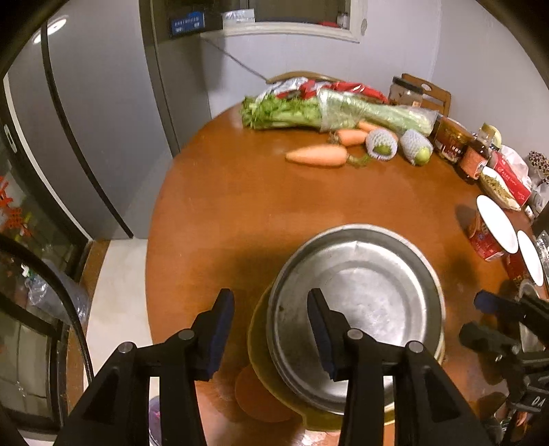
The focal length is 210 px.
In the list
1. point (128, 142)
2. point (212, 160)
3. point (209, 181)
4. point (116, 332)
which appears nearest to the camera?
point (209, 181)

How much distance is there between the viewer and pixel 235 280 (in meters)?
0.190

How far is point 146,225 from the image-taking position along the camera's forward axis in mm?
1020

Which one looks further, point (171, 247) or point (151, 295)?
point (171, 247)

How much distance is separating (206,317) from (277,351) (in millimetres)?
57

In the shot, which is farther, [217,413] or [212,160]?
[212,160]

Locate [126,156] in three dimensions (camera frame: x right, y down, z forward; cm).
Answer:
(-59.2, -33.5, 65.4)

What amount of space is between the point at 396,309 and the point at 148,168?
90.9 centimetres

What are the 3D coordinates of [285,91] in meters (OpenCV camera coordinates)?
(0.028, -0.315, 0.369)

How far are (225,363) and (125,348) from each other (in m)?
0.104

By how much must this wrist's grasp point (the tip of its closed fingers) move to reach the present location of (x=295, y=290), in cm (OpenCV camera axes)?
(1.6, 0.1, 1.4)

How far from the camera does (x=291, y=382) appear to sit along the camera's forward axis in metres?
0.108

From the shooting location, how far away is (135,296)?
0.917 meters

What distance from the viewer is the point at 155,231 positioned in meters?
0.222

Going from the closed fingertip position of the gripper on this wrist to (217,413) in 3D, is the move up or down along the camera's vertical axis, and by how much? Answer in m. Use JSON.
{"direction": "down", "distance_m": 0.102}

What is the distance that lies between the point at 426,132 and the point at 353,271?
409 millimetres

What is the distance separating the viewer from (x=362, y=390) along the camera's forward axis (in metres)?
0.048

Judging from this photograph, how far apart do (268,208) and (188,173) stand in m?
0.143

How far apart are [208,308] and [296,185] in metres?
0.186

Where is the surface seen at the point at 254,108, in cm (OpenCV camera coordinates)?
(-3.2, -22.8, 31.6)

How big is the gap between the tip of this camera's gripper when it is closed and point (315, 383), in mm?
68

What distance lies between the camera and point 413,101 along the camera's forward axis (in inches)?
14.22

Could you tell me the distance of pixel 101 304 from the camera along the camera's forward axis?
872mm

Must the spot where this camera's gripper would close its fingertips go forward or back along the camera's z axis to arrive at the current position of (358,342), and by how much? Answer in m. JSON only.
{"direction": "back", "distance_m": 0.061}

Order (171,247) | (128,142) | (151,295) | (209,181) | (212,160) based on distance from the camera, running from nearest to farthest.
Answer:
1. (151,295)
2. (171,247)
3. (209,181)
4. (212,160)
5. (128,142)

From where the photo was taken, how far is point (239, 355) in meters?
0.151
